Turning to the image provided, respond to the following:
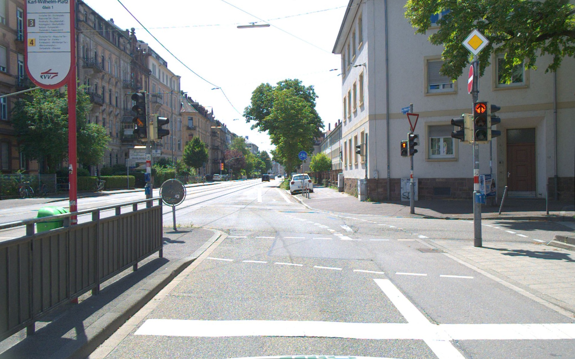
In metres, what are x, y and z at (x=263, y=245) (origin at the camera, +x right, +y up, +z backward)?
(-0.62, -1.44, -10.58)

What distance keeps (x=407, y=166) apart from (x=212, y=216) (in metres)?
10.5

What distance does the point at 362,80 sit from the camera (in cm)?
2542

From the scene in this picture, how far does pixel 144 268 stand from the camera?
23.8 feet

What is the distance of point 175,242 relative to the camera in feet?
34.6

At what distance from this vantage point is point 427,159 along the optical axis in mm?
23185

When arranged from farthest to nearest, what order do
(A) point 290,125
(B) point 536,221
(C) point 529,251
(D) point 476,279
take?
(A) point 290,125
(B) point 536,221
(C) point 529,251
(D) point 476,279

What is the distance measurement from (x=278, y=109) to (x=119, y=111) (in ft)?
75.6

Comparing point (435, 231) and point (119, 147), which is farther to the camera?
point (119, 147)

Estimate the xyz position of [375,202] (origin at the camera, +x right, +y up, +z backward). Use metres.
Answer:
(4.03, -1.19, -23.36)

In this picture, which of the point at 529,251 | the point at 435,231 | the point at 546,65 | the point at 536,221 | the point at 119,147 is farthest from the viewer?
the point at 119,147

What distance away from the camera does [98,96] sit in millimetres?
52906

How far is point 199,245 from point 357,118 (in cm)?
1929

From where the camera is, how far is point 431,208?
20.3 metres

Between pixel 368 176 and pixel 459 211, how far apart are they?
21.4 ft

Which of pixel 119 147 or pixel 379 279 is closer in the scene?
pixel 379 279

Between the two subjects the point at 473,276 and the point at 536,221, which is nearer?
the point at 473,276

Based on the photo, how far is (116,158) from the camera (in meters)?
61.5

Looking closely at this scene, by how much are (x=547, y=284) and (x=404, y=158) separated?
55.3ft

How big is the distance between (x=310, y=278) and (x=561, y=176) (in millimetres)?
17679

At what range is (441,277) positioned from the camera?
7.54 m

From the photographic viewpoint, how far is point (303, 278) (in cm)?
721

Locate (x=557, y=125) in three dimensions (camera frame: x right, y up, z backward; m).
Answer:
(11.40, 2.08, -20.76)
